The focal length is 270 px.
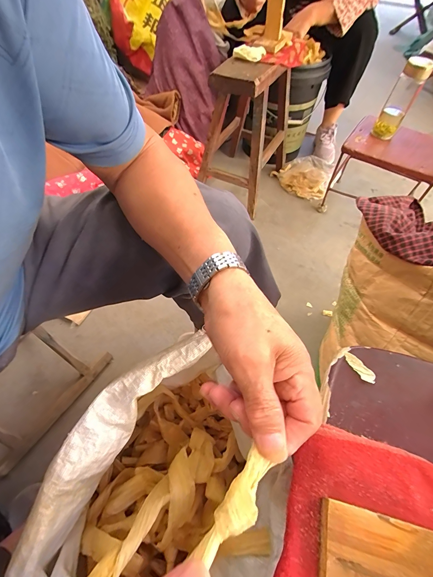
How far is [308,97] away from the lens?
1.053 m

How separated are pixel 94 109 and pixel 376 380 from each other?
0.364 metres

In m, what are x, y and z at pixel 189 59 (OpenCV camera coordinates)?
(-0.100, -0.839, 1.004)

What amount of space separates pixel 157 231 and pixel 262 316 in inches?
5.84

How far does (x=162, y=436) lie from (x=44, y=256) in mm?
321

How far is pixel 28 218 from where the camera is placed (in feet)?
0.892

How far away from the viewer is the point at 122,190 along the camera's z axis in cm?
31.4

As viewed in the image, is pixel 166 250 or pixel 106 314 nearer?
pixel 166 250

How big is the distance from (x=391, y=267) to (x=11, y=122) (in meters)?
0.517

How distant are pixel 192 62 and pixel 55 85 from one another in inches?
41.45

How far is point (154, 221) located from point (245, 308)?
0.146m

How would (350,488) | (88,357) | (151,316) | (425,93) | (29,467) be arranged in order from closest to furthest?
(350,488) < (29,467) < (88,357) < (151,316) < (425,93)

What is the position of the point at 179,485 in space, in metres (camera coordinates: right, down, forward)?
(-0.040, 0.216, 0.300)

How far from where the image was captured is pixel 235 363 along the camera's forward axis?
0.597 feet

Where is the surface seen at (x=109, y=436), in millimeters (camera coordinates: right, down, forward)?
(-121, 167, 309)

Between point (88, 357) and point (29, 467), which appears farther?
point (88, 357)

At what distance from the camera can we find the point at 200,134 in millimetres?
1112

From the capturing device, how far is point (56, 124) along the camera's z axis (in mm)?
229

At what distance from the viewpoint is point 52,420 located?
626mm

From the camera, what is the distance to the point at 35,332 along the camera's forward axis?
0.604m

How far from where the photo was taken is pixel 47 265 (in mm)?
365

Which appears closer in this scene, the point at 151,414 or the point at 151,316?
the point at 151,414

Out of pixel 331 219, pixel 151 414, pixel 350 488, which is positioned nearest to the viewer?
pixel 350 488
